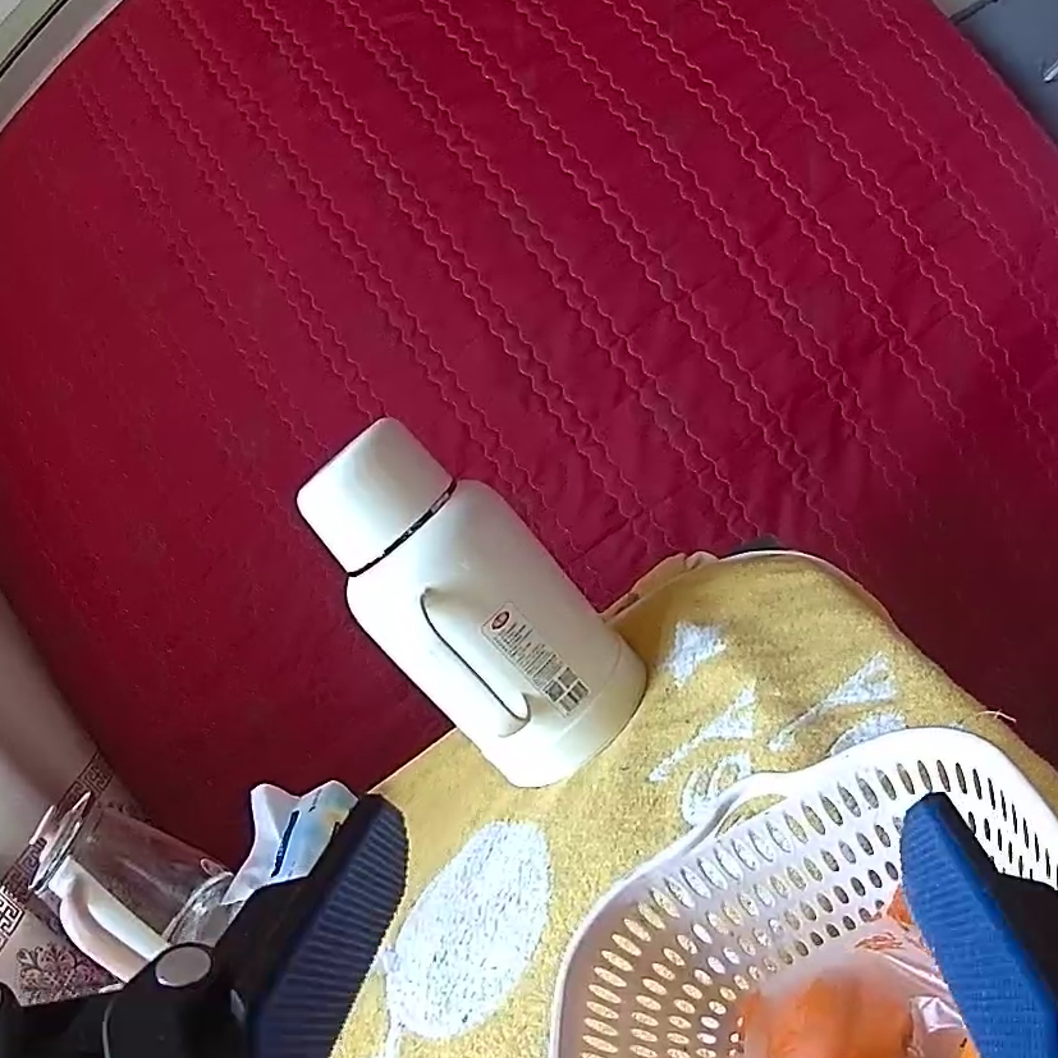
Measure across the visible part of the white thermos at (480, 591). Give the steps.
Actual size: about 11.8 cm
Edges: (398, 668), (537, 539)
Size in the image = sqrt((537 - 398)^2 + (668 - 539)^2) = 190 px
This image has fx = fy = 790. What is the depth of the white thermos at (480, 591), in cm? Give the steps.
Depth = focal length * actual size / size in the image = 790 * 11.8 / 190 = 49.1 cm
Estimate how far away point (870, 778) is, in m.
0.249
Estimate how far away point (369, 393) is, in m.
0.970
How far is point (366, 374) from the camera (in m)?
0.964
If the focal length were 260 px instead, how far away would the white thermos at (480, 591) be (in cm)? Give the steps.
Depth = focal length * actual size / size in the image = 260 * 11.8 / 190 = 16.1 cm
